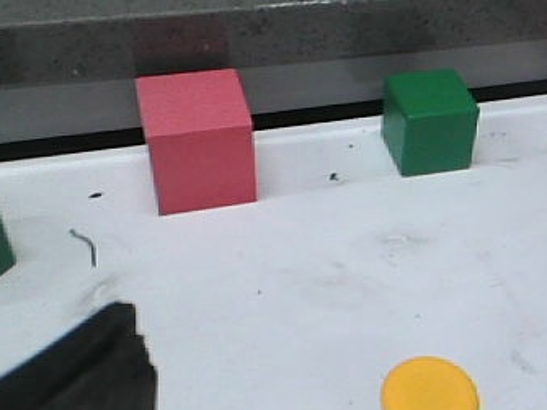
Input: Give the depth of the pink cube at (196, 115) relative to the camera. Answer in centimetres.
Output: about 45.4 centimetres
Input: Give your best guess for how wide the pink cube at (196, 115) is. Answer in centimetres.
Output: about 5.6 centimetres
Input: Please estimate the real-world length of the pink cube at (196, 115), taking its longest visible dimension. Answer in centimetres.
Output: about 8.1 centimetres
